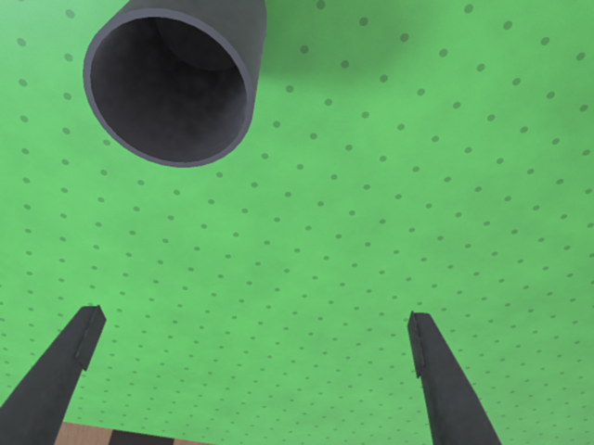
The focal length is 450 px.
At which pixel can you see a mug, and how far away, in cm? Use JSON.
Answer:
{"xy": [177, 77], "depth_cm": 27.3}

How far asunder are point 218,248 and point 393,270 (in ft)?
0.54

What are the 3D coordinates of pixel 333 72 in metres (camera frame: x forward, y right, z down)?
(0.300, 0.024, -0.100)

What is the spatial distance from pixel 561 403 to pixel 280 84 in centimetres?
56.6

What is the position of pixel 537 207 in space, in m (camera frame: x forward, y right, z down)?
(0.376, 0.201, -0.013)

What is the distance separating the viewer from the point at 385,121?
324 mm

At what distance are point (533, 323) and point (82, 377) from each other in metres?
0.52

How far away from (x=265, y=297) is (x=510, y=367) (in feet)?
1.03

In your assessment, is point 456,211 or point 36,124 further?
point 456,211

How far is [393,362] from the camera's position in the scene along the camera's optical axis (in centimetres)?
52.8

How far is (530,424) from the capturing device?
62.9cm

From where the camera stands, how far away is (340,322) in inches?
18.77

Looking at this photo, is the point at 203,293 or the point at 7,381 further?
the point at 7,381

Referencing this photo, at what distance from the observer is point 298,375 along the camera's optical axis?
54.6cm

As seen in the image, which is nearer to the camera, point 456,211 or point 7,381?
point 456,211

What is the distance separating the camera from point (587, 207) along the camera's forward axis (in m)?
0.38

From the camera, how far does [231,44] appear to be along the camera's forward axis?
0.580 ft

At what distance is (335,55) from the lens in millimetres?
293
